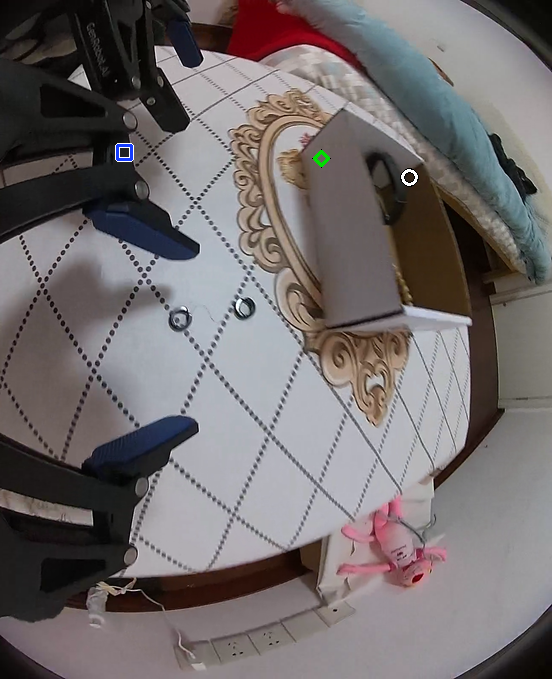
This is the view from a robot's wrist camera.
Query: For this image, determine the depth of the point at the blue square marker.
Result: About 6.1 centimeters
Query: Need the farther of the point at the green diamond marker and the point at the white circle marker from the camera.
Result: The point at the white circle marker
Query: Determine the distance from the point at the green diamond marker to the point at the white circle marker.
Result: About 11.6 centimeters
